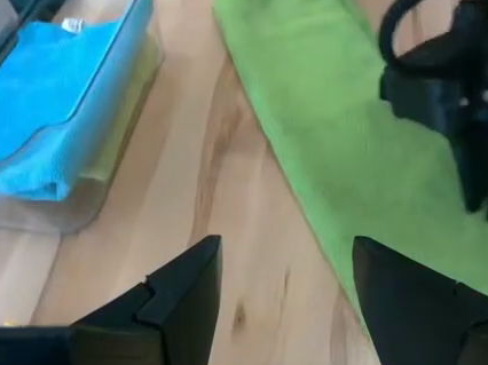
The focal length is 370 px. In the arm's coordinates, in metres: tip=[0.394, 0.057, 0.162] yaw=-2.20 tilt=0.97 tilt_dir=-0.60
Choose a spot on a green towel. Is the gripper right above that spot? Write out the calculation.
Green towel: at (367, 164)
Where the gripper would land: (282, 356)
Error right in the image ≈ 0.076 m
Error up in the image ≈ 0.144 m
Image right, in the arm's axes = (cos(yaw), sin(yaw)) = (cos(-2.20), sin(-2.20)) = (-0.589, -0.808)
Image up, in the arm's axes = (-sin(yaw), cos(yaw)) = (0.808, -0.589)
Move = error right × image right + error up × image up = 0.076 × (-0.589, -0.808) + 0.144 × (0.808, -0.589) = (0.072, -0.146) m
Goal = tip + move = (0.394, 0.057) + (0.072, -0.146) = (0.466, -0.089) m
Distance to move = √(0.072² + (-0.146)²) = 0.163 m
Lined up (within 0.02 m)? 0.163 ≥ 0.02, so no
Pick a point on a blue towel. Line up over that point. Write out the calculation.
Blue towel: at (30, 109)
Where the gripper would land: (282, 356)
Error right in the image ≈ -0.205 m
Error up in the image ≈ 0.186 m
Image right, in the arm's axes = (cos(yaw), sin(yaw)) = (cos(-2.20), sin(-2.20)) = (-0.589, -0.808)
Image up, in the arm's axes = (-sin(yaw), cos(yaw)) = (0.808, -0.589)
Move = error right × image right + error up × image up = -0.205 × (-0.589, -0.808) + 0.186 × (0.808, -0.589) = (0.271, 0.056) m
Goal = tip + move = (0.394, 0.057) + (0.271, 0.056) = (0.665, 0.113) m
Distance to move = √(0.271² + 0.056²) = 0.277 m
Already lined up (within 0.02 m)? 0.277 ≥ 0.02, so no
